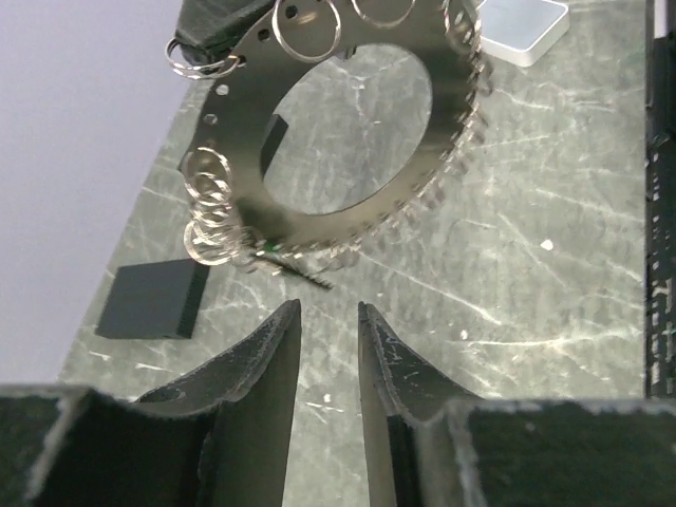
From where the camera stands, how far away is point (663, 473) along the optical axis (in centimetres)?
3.0

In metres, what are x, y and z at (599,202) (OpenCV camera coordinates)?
(0.225, -0.044, 0.386)

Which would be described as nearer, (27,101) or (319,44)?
(319,44)

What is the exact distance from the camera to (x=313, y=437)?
42.2cm

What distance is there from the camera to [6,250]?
1.982 feet

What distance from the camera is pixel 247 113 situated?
160 millimetres

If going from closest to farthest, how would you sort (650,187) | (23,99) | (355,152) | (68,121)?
(650,187)
(355,152)
(23,99)
(68,121)

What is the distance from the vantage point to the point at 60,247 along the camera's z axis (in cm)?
66.2

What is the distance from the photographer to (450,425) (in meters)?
0.032

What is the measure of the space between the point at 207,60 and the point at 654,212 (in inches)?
14.36

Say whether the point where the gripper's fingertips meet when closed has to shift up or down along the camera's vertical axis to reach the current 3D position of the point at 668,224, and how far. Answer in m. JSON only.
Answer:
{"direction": "up", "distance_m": 0.041}

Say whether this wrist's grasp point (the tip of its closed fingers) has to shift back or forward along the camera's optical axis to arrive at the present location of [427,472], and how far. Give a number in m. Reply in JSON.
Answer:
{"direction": "back", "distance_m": 0.110}

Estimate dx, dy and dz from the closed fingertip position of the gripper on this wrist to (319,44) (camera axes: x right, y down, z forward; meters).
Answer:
(-0.004, -0.092, 0.012)

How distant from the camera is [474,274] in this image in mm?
414

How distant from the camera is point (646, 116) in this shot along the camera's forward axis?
1.303ft

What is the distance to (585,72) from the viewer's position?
1.467ft

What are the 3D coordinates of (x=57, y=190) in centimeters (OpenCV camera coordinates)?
(-40.1, -9.0, 65.6)

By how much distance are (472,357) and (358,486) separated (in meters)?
0.146

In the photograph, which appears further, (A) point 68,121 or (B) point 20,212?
(A) point 68,121

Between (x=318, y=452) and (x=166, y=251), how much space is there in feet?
1.249

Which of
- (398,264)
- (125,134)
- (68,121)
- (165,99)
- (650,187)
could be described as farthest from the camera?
(165,99)

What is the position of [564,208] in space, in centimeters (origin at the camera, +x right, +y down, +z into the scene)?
(20.1, -4.0, 39.8)

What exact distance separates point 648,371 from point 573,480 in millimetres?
360

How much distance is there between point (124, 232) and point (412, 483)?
30.38 inches

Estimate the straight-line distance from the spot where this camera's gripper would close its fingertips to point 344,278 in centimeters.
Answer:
33.4

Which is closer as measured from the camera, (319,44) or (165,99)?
(319,44)

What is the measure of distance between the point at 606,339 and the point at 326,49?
0.306 meters
